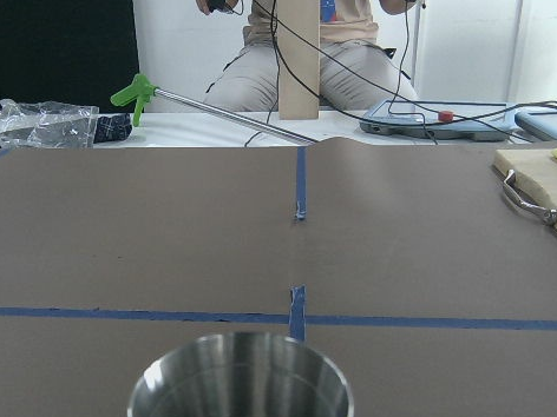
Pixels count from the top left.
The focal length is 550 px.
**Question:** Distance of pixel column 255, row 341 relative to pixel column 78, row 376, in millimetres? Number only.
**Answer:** 200

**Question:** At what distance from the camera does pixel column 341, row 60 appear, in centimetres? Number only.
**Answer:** 161.3

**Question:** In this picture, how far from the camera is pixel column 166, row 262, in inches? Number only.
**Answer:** 16.7

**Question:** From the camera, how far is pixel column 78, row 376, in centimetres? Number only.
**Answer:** 29.7

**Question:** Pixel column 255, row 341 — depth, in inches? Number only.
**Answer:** 5.5

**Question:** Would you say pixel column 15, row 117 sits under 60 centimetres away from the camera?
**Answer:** no

